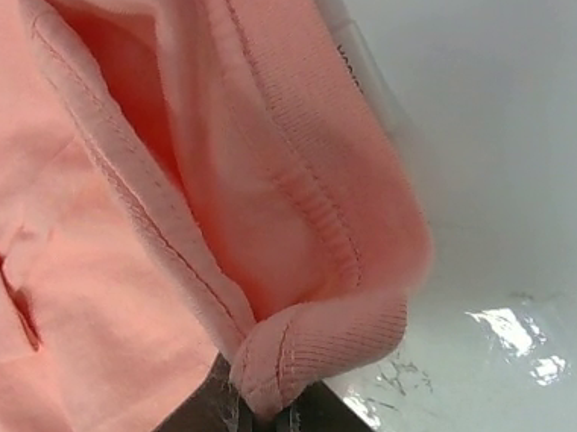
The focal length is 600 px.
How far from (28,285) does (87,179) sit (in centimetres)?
5.4

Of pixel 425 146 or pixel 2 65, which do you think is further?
pixel 2 65

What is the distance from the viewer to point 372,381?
0.164m

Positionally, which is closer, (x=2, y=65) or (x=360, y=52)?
(x=360, y=52)

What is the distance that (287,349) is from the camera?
0.110 m

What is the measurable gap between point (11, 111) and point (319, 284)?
10.7 centimetres

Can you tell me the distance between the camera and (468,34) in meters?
0.122

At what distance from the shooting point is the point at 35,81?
166 millimetres

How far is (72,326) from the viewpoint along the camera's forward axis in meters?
0.198

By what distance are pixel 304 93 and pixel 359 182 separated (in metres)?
0.024

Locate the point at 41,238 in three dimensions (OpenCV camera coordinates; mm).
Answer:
(-80, 7, 189)

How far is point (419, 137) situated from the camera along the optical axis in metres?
0.133

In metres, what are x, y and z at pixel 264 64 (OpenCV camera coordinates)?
(-0.005, -0.034, 0.138)

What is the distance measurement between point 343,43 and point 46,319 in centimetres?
14.0

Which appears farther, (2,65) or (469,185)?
(2,65)

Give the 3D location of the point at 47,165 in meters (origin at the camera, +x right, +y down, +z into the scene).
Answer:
(-0.073, -0.015, 0.179)

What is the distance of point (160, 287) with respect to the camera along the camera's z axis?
17.7 cm

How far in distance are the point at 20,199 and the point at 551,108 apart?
0.508 ft

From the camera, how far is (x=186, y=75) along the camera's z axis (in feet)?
0.469

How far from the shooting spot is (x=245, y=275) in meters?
0.148

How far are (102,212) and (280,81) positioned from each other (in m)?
0.072
